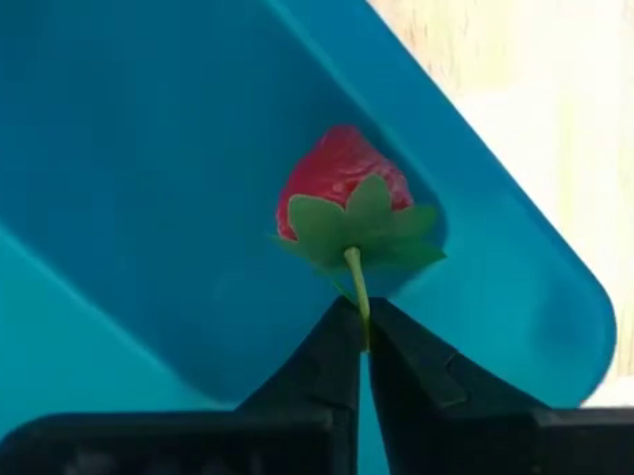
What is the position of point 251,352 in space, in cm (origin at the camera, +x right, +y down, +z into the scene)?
(-2.2, 3.9, 15.0)

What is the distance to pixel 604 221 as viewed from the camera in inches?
5.20

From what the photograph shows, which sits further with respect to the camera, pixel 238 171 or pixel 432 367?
pixel 238 171

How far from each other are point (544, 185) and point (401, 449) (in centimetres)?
9.1

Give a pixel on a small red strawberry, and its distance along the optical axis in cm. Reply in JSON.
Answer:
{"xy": [340, 173], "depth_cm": 10.9}

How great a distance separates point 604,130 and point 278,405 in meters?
0.121

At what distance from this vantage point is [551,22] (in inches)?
4.60

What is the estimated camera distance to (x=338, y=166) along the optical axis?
11.0cm

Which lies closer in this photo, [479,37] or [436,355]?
[436,355]

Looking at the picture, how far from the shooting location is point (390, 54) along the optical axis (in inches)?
4.75

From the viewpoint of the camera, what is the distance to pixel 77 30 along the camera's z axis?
0.403 ft

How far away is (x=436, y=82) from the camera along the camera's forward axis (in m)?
0.123

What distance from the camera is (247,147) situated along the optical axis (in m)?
0.130

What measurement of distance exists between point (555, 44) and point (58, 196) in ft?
0.492

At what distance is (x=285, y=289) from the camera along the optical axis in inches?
5.62

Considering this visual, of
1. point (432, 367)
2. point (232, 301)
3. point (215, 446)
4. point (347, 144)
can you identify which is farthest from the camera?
point (232, 301)

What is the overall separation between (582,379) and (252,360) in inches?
4.40

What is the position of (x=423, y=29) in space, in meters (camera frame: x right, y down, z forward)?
(0.029, -0.056, 0.119)
